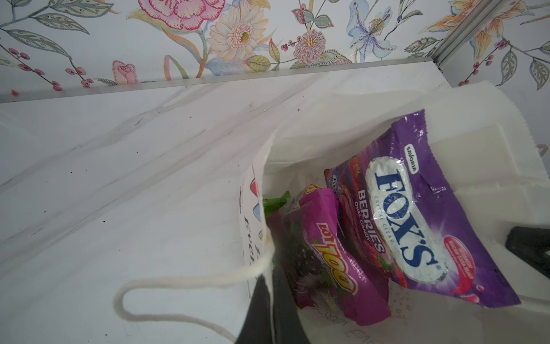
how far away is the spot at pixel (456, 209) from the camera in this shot 13.8 cm
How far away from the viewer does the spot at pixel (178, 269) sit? 31.0 cm
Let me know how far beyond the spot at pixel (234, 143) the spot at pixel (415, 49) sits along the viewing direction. 20.4 cm
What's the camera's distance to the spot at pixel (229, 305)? 29.9 cm
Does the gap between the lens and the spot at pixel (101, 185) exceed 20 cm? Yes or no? yes
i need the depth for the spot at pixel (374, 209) 15.7 cm
